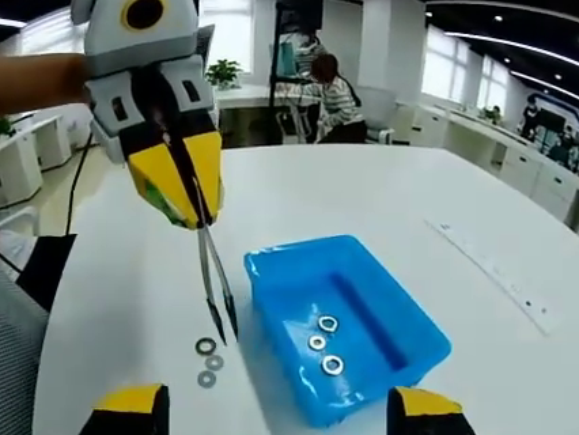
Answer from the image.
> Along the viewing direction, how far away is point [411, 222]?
Approximately 18.2 inches.
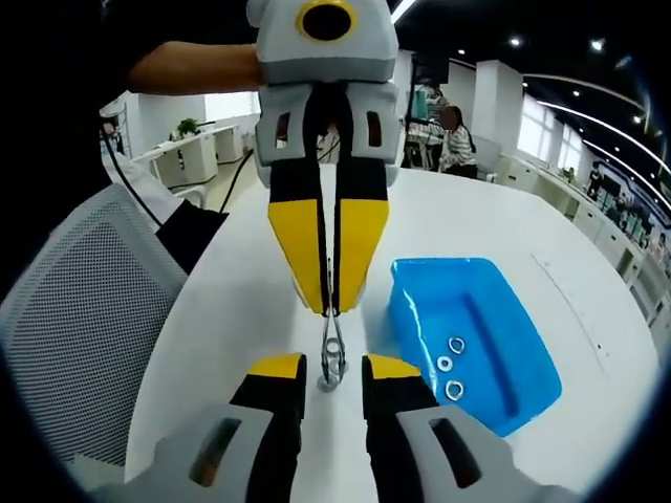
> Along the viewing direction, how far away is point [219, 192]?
Approximately 94.0 inches.
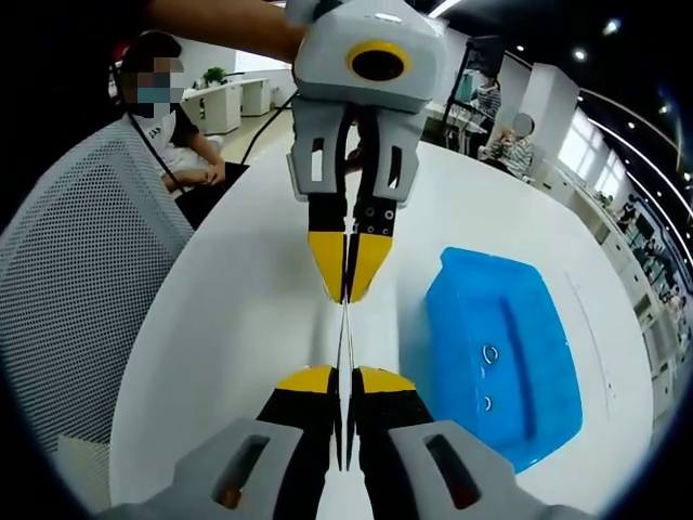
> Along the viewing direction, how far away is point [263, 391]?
Approximately 4.9 inches.
